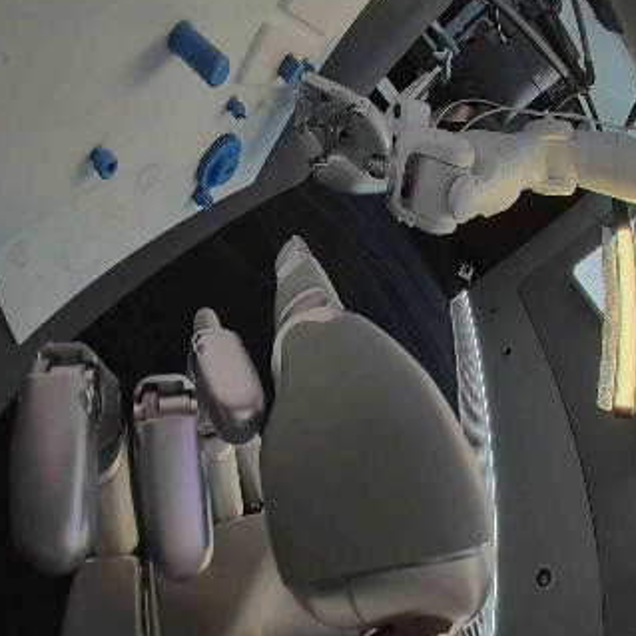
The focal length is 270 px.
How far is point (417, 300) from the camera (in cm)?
192.9
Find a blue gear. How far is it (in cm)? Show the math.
Location: (222, 160)
Opposite edges: (194, 200), (236, 137)
Apparent size = sqrt((236 - 194)^2 + (200 - 137)^2) = 76 px
Real size ≈ 7.7 cm
Distance from the camera = focal length * real size / apparent size = 270 * 7.7 / 76 = 27.4 cm
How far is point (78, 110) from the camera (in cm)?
8.9
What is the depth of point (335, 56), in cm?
28.5
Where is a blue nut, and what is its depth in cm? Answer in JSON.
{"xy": [104, 164], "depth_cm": 11.8}
